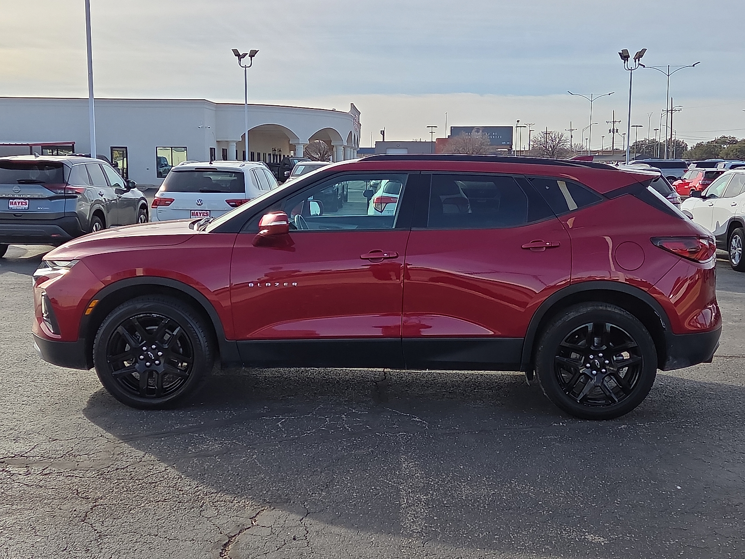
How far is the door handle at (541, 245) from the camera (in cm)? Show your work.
Endpoints: (521, 245), (560, 244)
Physical size: about 24.0 cm
Size in pixels = sqrt((560 - 521)^2 + (245 - 244)^2) = 39 px
Focal length: about 900 px
Depth = focal length * physical size / size in pixels = 900 * 24.0 / 39 = 553.8 cm
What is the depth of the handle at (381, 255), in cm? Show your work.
Endpoints: (359, 256), (398, 254)
Physical size: about 24.5 cm
Size in pixels = sqrt((398 - 359)^2 + (256 - 254)^2) = 39 px
Depth = focal length * physical size / size in pixels = 900 * 24.5 / 39 = 565.4 cm
